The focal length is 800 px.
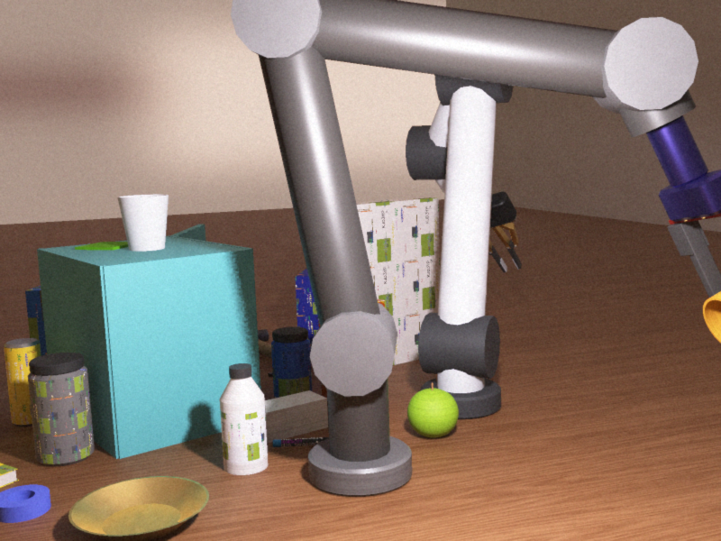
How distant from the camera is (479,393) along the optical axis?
125.2cm

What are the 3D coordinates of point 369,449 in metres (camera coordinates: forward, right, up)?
(0.997, 0.012, -0.222)

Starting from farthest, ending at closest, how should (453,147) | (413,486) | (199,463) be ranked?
1. (453,147)
2. (199,463)
3. (413,486)

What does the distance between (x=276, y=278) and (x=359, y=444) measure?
1724 millimetres

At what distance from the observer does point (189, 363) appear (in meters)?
1.18

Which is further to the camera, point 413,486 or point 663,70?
point 413,486

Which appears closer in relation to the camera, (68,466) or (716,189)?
(716,189)

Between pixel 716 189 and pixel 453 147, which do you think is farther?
pixel 453 147

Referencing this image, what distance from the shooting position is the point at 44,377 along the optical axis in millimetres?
1087

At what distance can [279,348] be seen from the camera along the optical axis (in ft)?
4.39

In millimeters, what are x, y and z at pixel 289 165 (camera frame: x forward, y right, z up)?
(957, -84, 125)

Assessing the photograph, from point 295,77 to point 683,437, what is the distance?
73.0 centimetres

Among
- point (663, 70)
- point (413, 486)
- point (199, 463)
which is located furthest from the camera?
point (199, 463)

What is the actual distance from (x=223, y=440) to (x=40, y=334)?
2.135 ft

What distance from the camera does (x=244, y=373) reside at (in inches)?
41.46

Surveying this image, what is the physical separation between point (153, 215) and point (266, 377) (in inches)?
16.44

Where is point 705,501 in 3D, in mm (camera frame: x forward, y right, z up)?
(932, 400, -268)

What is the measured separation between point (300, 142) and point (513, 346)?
882mm

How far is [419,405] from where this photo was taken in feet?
3.76

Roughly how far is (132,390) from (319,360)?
32.4 centimetres

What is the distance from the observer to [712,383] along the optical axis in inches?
54.13

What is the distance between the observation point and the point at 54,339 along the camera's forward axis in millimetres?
1308

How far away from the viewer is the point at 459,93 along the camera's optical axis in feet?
4.23
